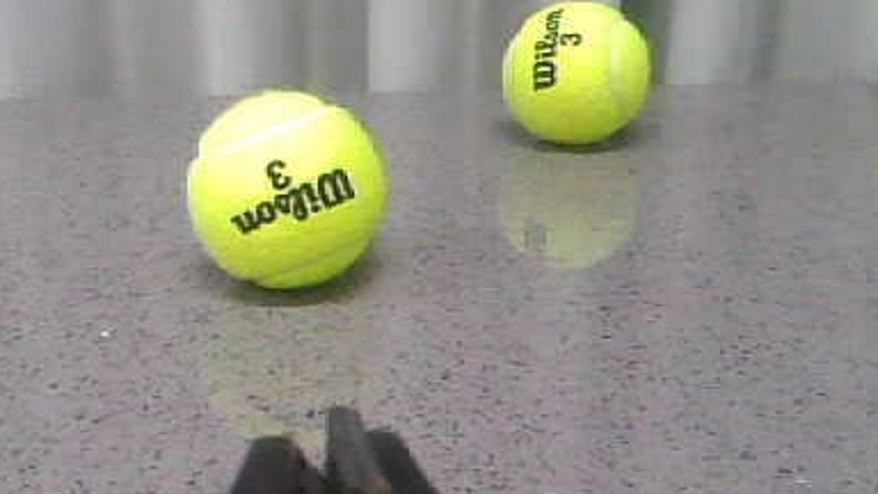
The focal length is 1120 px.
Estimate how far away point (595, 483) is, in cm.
26.7
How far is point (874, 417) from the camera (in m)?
0.295
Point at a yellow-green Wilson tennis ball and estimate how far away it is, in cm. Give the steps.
Location: (575, 69)
Edges: (504, 72), (650, 72)
Span in the image = 650 - 504 = 146 px
Physical span ≈ 6.3 cm
Distance from the camera = focal length × physical span / span in the image = 1120 × 6.3 / 146 = 48.3 cm
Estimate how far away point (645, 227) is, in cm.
42.0
